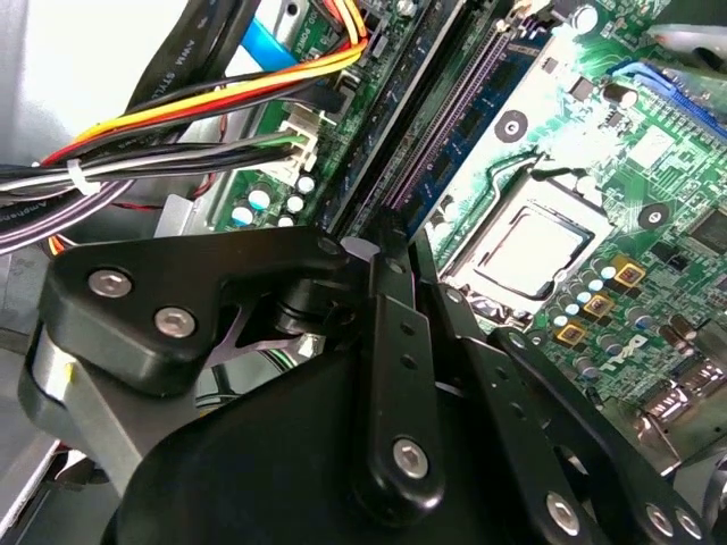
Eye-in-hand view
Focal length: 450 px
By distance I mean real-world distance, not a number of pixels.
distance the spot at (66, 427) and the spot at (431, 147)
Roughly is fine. 13 cm.
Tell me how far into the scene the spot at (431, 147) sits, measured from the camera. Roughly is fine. 16 cm.
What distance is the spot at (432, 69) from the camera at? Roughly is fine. 14 cm.
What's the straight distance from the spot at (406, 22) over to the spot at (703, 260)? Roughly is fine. 16 cm.
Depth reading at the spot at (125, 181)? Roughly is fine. 12 cm.
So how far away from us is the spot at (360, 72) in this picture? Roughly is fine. 15 cm.
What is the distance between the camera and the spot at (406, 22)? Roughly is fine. 14 cm.
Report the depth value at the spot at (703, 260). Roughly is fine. 19 cm.
